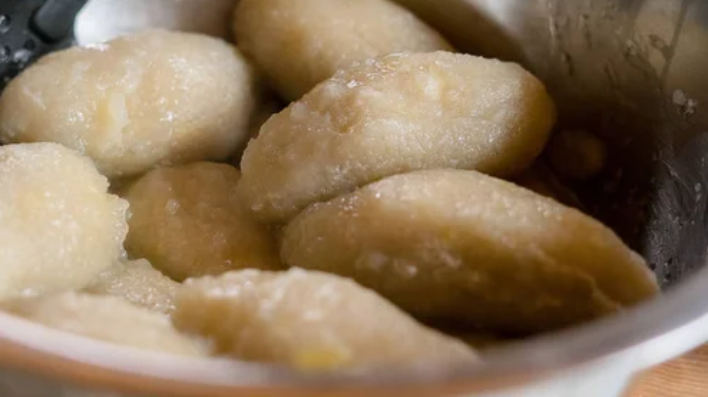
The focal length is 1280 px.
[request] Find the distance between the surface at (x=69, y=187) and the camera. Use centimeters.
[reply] 40.8 centimeters
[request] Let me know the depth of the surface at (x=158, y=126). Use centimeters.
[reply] 45.7 centimeters
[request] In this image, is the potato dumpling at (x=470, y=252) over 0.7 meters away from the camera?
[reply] no
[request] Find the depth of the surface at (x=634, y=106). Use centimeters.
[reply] 46.6 centimeters
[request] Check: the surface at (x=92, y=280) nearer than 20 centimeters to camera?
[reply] no
